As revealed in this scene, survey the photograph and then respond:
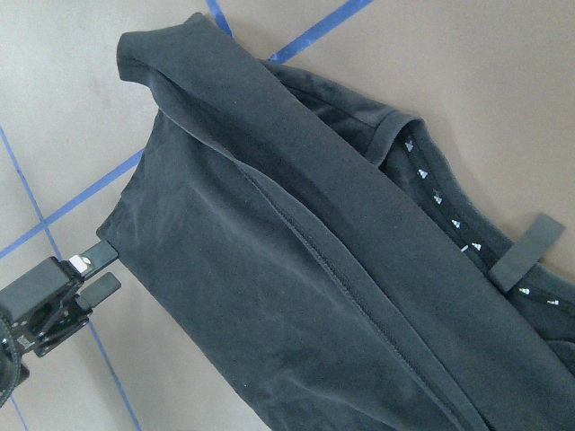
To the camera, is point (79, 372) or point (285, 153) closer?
point (285, 153)

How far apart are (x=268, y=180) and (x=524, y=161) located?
0.17 metres

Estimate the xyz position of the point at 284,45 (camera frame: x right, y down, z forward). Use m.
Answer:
(-0.003, -0.128, 0.315)

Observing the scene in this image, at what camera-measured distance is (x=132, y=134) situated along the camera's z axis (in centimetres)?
42.9

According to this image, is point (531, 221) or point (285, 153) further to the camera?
point (285, 153)

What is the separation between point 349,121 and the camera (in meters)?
0.30

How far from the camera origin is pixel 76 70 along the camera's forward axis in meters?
0.45

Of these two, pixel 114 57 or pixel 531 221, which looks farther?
pixel 114 57

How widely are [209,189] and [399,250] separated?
6.85 inches

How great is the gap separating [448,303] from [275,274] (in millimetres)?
143

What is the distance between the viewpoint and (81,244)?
0.53 metres

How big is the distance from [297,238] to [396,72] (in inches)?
5.47

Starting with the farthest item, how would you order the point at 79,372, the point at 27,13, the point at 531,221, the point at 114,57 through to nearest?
1. the point at 79,372
2. the point at 27,13
3. the point at 114,57
4. the point at 531,221

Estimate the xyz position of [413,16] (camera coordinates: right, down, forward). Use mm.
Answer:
(80, -126, 264)

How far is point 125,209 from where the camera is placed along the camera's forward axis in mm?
440

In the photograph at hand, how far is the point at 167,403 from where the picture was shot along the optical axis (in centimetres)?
52.6

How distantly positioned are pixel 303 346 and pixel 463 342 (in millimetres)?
140

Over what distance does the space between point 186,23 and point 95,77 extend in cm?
15.4

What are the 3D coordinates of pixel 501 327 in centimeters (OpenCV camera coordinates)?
(13.1, 7.0, 25.6)

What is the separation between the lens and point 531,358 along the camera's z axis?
25.1cm

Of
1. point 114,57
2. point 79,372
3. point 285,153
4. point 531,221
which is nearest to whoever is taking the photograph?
point 531,221

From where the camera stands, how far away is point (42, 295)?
0.34m

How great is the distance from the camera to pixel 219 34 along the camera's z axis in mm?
320
